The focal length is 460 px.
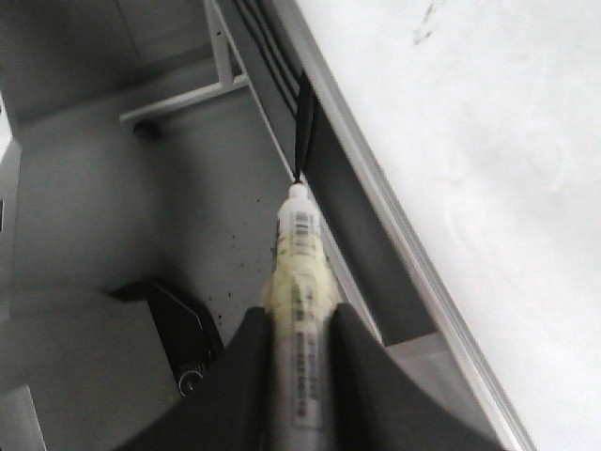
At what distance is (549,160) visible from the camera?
0.24 meters

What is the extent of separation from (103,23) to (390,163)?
1.01 m

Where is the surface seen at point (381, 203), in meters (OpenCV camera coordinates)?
(0.055, -0.009, 0.326)

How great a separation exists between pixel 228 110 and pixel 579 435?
47.12 inches

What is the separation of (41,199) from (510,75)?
4.122 ft

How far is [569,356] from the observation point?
0.816ft

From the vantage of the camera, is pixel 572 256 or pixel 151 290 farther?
pixel 151 290

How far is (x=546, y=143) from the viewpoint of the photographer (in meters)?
0.24

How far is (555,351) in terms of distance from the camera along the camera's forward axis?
0.25 meters

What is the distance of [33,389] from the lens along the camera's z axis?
54.1cm

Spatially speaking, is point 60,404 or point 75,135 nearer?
point 60,404

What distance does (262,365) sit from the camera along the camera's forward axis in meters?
0.09

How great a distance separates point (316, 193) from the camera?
715 millimetres

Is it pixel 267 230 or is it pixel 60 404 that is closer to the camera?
pixel 60 404

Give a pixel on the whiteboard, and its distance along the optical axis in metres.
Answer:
(488, 122), 0.264 metres

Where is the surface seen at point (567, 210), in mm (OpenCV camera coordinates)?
(136, -2, 239)

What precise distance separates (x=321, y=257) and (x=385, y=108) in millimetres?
214

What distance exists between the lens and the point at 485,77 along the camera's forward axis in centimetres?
26.2

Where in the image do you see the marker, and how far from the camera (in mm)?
[299,254], 126 mm
